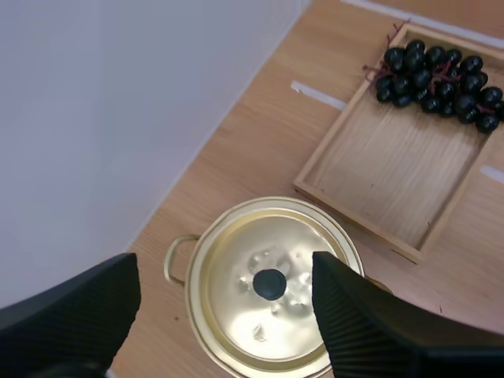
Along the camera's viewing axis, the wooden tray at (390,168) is 373 millimeters out.
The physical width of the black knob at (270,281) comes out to 31 millimeters.
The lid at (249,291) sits 306 millimeters from the camera.
